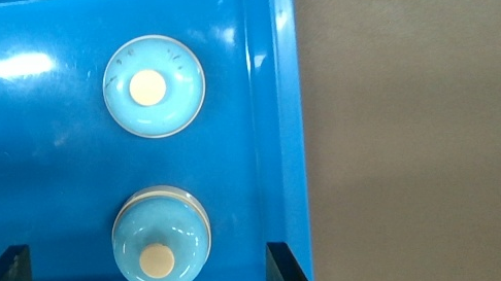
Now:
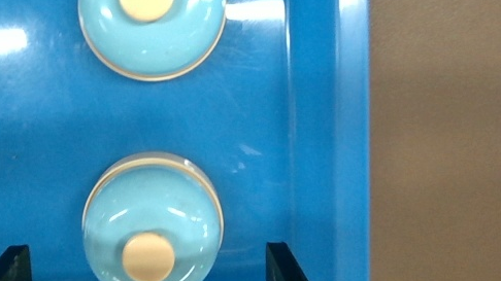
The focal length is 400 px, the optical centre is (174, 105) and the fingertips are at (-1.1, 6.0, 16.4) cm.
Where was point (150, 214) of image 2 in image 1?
[158, 231]
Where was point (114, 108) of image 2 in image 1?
[131, 156]
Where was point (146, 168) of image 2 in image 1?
[155, 198]
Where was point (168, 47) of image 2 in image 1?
[164, 119]
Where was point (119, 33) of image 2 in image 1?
[131, 111]
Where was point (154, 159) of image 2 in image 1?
[160, 191]
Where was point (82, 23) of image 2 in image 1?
[107, 103]
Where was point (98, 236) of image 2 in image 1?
[123, 246]
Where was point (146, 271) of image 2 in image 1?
[156, 270]
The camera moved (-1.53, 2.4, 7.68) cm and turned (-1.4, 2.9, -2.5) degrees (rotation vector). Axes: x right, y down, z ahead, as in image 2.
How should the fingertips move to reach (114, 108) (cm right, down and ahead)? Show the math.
Same point in image 1: (131, 156)
Lens distortion: small
Without the rotation = (131, 156) rotated by (1.4, -2.9, 2.5) degrees = (109, 144)
Disparity in y = 144 - 108 = 36 px
Pixels from centre = 144 - 105 = 39 px
Depth = (focal length × move down - pixels from centre × move ahead) / disparity = (400 × 2.4 - 39 × 7.68) / 36 = (960 - 299.52) / 36 = 660.48 / 36 = 18.3 cm
Right of the camera = (x - centre x) × depth / focal length = (114 - 174) × 18.3 / 400 = -2.7 cm
Down from the camera = (y - centre y) × depth / focal length = (108 - 105) × 18.3 / 400 = 0.1 cm
Offset = (right, down, depth) - fingertips = (-2.7, 0.1, 18.3) - (-1.1, 6.0, 16.4) = (-1.6, -5.9, 1.9) cm
Between the fingers? no
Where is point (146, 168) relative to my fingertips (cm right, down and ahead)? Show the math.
Same point in image 1: (155, 198)
Lens distortion: small
Without the rotation = (155, 198) rotated by (1.4, -2.9, 2.5) degrees = (131, 187)
Disparity in y = 187 - 168 = 19 px
Pixels from centre = 187 - 105 = 82 px
Depth = (focal length × move down - pixels from centre × move ahead) / disparity = (400 × 2.4 - 82 × 7.68) / 19 = (960 - 629.76) / 19 = 330.24 / 19 = 17.4 cm
Right of the camera = (x - centre x) × depth / focal length = (146 - 174) × 17.4 / 400 = -1.2 cm
Down from the camera = (y - centre y) × depth / focal length = (168 - 105) × 17.4 / 400 = 2.7 cm
Offset = (right, down, depth) - fingertips = (-1.2, 2.7, 17.4) - (-1.1, 6.0, 16.4) = (-0.1, -3.3, 1.0) cm
Between the fingers? no
